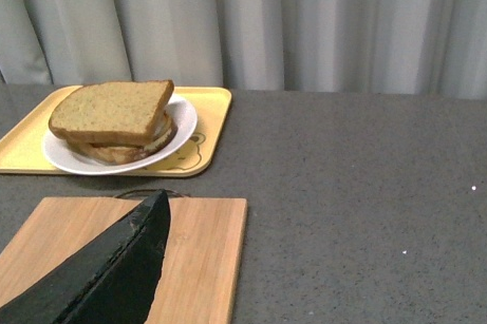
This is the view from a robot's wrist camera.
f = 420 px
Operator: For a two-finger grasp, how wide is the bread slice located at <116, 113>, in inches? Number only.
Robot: 5.9
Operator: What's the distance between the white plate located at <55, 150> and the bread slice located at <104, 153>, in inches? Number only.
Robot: 2.9
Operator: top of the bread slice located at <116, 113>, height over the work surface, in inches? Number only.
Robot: 3.2
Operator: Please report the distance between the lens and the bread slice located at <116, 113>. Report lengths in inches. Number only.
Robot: 21.4
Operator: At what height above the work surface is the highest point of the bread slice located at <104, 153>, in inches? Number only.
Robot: 1.9
